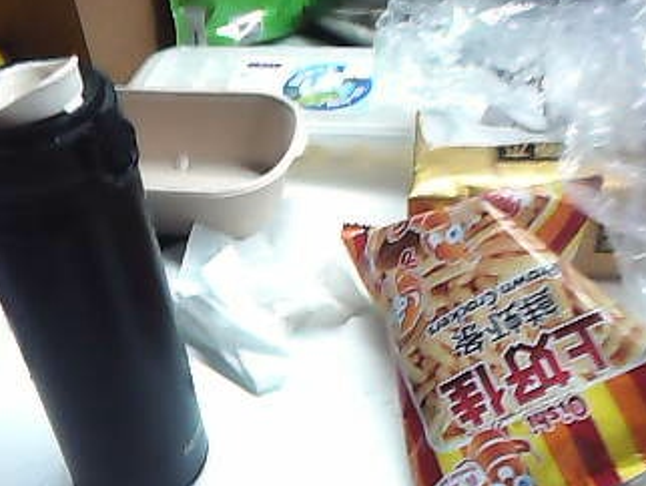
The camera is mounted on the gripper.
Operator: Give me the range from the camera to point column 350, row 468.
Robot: 427 millimeters
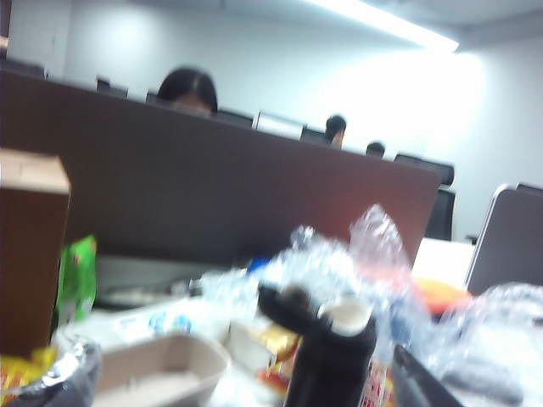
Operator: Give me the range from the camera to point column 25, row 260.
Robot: 412 millimeters
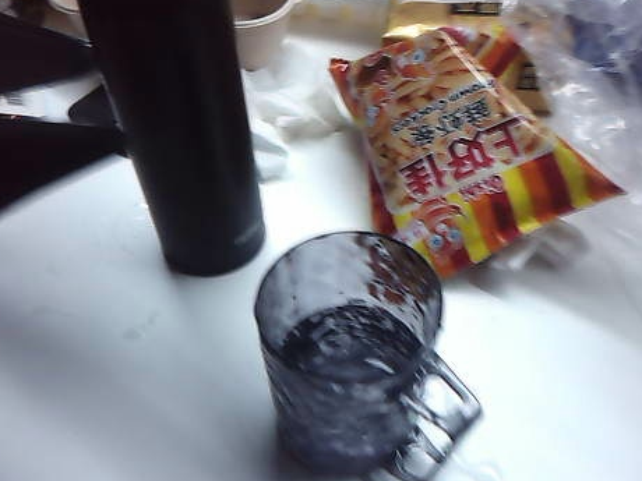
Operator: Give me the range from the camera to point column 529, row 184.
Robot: 358 millimeters
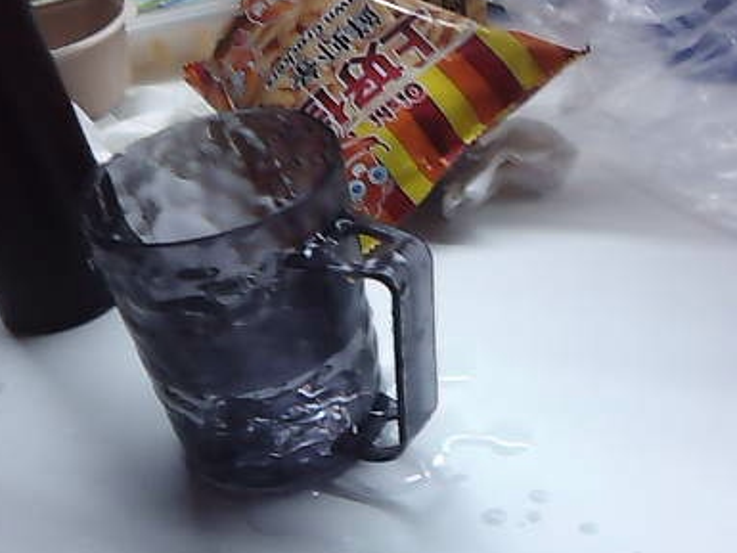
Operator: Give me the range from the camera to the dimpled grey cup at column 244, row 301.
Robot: 226 millimeters
